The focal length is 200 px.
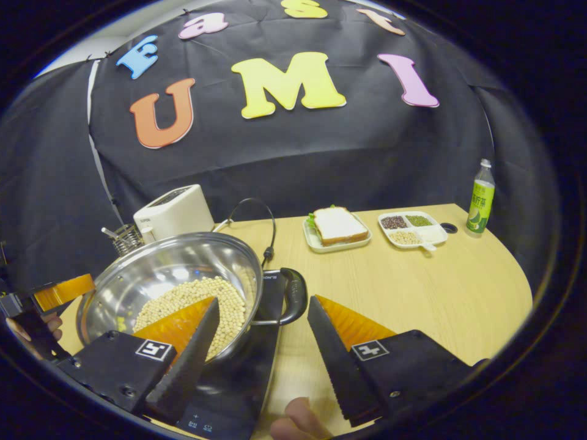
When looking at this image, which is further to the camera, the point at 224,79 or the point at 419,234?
the point at 224,79

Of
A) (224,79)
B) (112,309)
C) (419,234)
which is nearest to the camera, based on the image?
(112,309)

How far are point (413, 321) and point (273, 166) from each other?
0.626 meters

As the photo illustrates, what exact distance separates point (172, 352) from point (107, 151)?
3.028 ft

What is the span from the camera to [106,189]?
0.534m

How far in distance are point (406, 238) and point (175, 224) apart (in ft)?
1.738

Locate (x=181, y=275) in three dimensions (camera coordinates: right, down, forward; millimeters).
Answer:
(-185, 107, 280)

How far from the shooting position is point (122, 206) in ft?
1.955

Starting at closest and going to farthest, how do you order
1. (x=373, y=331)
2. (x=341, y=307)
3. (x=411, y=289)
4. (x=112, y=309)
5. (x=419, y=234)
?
(x=373, y=331), (x=341, y=307), (x=112, y=309), (x=411, y=289), (x=419, y=234)

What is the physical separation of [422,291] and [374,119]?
598 millimetres

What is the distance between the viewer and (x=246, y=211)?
71.9cm

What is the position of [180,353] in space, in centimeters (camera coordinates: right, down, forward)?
(-5.0, 7.2, 6.0)

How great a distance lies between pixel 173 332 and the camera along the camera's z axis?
77mm

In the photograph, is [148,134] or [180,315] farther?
[148,134]

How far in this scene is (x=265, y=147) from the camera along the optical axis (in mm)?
626

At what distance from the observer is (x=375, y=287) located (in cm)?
30.1

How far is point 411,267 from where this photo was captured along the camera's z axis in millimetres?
324

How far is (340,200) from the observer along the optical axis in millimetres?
692

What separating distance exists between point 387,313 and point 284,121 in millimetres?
658

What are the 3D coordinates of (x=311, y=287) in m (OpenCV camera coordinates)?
(0.034, 0.132, 0.324)

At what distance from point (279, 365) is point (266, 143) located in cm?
67.0

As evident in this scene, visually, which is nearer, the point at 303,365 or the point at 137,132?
the point at 303,365

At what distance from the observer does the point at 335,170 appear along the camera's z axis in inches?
25.42
